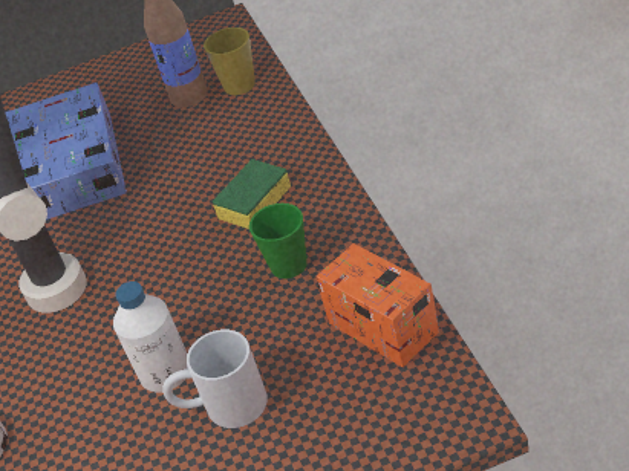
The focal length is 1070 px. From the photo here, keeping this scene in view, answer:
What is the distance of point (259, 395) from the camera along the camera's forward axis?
1161 mm

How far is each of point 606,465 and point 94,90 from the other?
1.05 meters

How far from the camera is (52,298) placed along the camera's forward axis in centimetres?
133.5

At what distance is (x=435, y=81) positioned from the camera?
2.68m

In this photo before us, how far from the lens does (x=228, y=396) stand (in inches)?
44.44

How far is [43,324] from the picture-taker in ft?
4.40

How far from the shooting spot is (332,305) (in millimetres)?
1211

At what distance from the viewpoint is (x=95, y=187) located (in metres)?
1.48

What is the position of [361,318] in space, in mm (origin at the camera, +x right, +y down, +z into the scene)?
(52, 92, 1179)

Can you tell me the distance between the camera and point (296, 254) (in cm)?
129.0

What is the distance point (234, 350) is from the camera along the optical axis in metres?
1.18

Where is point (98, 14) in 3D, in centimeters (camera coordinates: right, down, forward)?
(-38.8, -39.8, 190.8)

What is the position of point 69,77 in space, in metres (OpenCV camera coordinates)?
(-0.406, -0.263, 1.757)
